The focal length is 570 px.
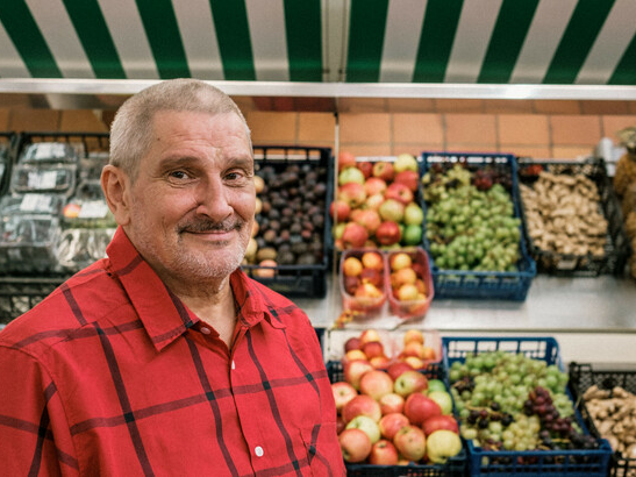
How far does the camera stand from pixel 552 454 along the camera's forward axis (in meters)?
2.17

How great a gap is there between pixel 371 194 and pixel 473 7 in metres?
1.39

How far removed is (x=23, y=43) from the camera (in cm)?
223

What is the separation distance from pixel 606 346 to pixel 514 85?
1410 mm

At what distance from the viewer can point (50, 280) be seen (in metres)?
2.63

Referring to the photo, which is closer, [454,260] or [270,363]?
[270,363]

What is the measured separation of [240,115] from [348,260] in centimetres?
172

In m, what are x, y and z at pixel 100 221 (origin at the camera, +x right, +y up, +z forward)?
(-1.11, 0.09, 2.92)

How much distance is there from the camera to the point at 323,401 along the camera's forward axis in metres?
1.56

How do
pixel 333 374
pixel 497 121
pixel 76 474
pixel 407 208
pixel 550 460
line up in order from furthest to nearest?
pixel 497 121 > pixel 407 208 > pixel 333 374 > pixel 550 460 > pixel 76 474

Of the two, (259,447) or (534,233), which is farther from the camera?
(534,233)

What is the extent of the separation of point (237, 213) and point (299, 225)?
169cm

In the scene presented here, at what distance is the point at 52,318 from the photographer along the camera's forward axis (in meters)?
1.14

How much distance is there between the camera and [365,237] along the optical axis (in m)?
3.10

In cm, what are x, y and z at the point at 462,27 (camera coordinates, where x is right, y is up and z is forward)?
(55, 80, 215)

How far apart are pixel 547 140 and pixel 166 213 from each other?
15.6 feet

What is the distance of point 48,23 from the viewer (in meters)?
2.16

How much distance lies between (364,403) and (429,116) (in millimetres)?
3597

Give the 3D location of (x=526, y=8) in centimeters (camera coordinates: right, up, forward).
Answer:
(77, 85, 209)

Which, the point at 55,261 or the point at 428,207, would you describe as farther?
the point at 428,207

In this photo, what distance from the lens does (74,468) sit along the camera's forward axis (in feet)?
3.54

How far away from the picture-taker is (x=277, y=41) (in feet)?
7.27

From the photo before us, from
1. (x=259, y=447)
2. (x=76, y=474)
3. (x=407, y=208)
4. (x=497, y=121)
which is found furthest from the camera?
(x=497, y=121)
